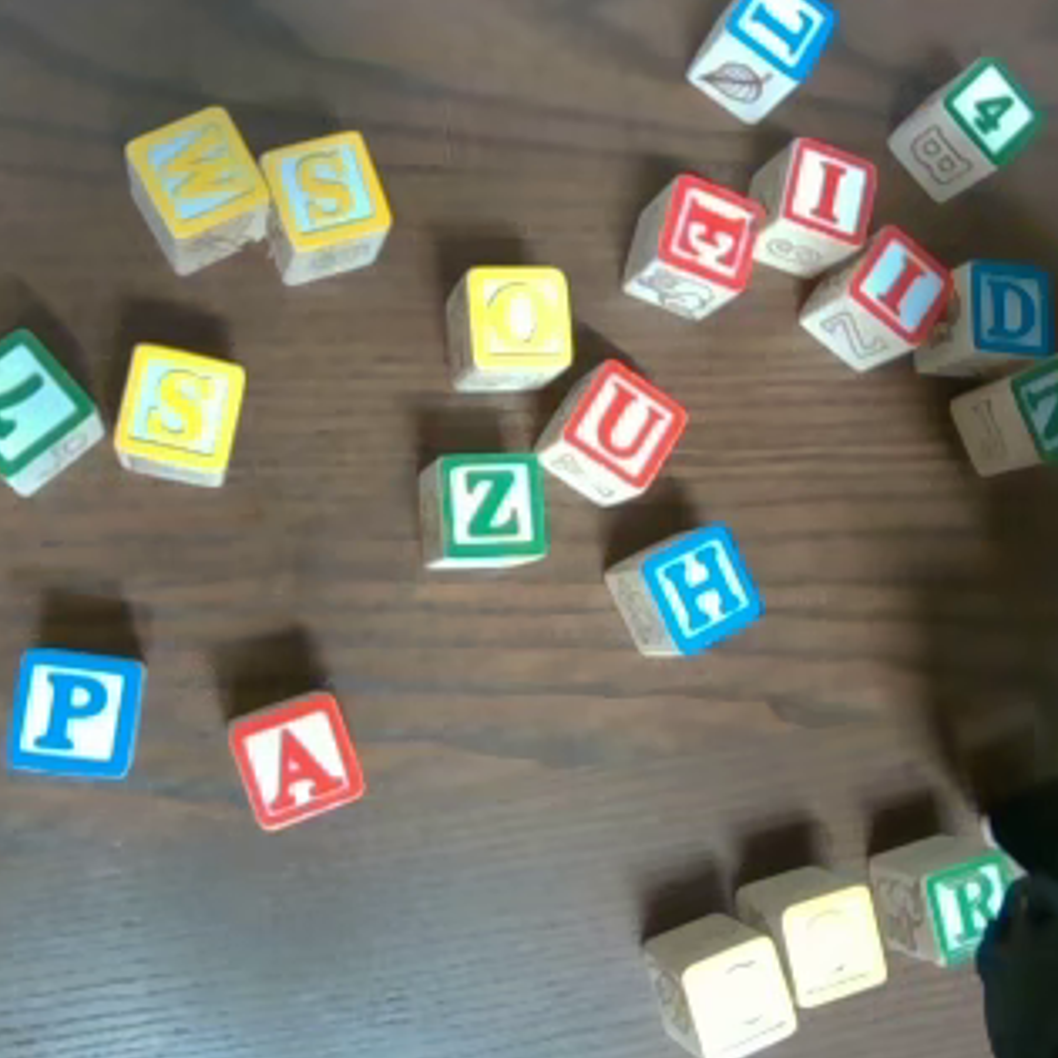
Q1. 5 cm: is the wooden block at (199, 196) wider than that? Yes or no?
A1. No

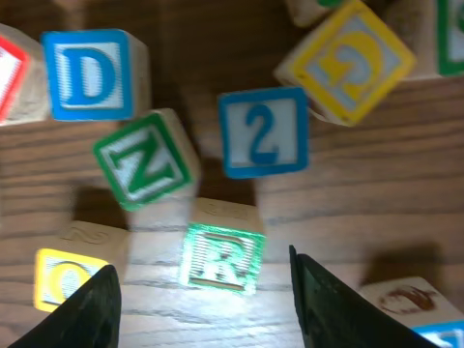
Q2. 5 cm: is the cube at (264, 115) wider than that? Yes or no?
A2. No

